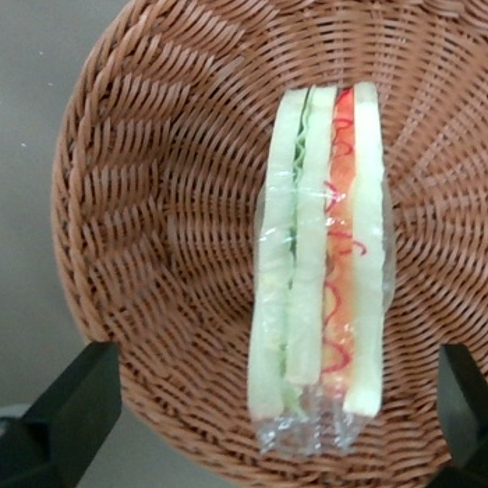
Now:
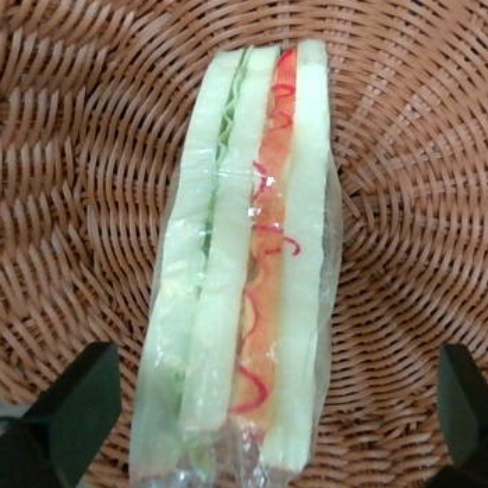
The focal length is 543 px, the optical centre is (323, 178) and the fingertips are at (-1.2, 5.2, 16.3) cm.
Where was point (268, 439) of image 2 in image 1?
[350, 392]
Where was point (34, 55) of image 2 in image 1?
[138, 93]
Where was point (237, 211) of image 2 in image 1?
[315, 221]
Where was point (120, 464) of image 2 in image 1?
[199, 431]
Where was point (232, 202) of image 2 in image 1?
[310, 214]
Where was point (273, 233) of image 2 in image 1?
[345, 238]
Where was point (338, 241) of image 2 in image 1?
[393, 244]
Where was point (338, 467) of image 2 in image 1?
[378, 436]
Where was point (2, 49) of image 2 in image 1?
[116, 89]
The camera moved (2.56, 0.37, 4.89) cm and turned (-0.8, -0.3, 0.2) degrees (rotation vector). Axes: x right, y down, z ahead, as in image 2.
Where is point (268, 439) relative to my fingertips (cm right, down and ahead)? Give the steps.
In image 1: (350, 392)
Lens distortion: small
With the camera's turn undone = (350, 392) rotated by (0.8, 0.3, -0.2) degrees = (353, 383)
Shift in x = 353 − 268 = 85 px
Pixels from centre = 353 − 323 = 30 px
Depth = (focal length × move right − pixels from centre × move ahead) / shift = (543 × 2.56 − 30 × 4.89) / 85 = (1390.08 − 146.7) / 85 = 1243.38 / 85 = 14.6 cm
Right of the camera = (x − centre x) × depth / focal length = (268 − 323) × 14.6 / 543 = -1.5 cm
Down from the camera = (y − centre y) × depth / focal length = (439 − 178) × 14.6 / 543 = 7.0 cm
From the fingertips = (right, down, depth) − fingertips = (-1.5, 7.0, 14.6) − (-1.2, 5.2, 16.3) = (-0.3, 1.8, -1.7) cm
Would the fingertips close on that exact spot? maybe
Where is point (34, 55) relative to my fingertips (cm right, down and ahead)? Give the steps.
In image 1: (138, 93)
Lens distortion: small
With the camera's turn undone = (138, 93) rotated by (0.8, 0.3, -0.2) degrees = (140, 86)
Shift in x = 140 − 34 = 106 px
Pixels from centre = 140 − 323 = -183 px
Depth = (focal length × move right − pixels from centre × move ahead) / shift = (543 × 2.56 − (-183) × 4.89) / 106 = (1390.08 − (-894.87)) / 106 = 2284.95 / 106 = 21.6 cm
Right of the camera = (x − centre x) × depth / focal length = (34 − 323) × 21.6 / 543 = -11.5 cm
Down from the camera = (y − centre y) × depth / focal length = (55 − 178) × 21.6 / 543 = -4.9 cm
From the fingertips = (right, down, depth) − fingertips = (-11.5, -4.9, 21.6) − (-1.2, 5.2, 16.3) = (-10.3, -10.1, 5.3) cm
Would the fingertips close on that exact spot? no
